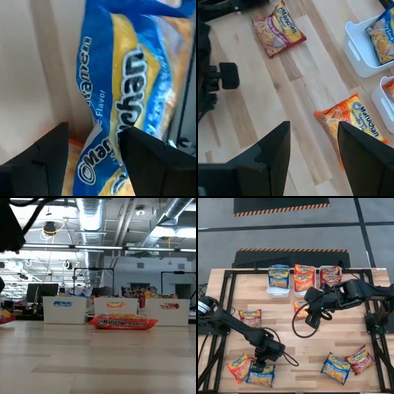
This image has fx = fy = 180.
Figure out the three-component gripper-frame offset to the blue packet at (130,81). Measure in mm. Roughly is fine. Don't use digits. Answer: Sixteen millimetres to the right, thirty-four millimetres up, eleven millimetres back
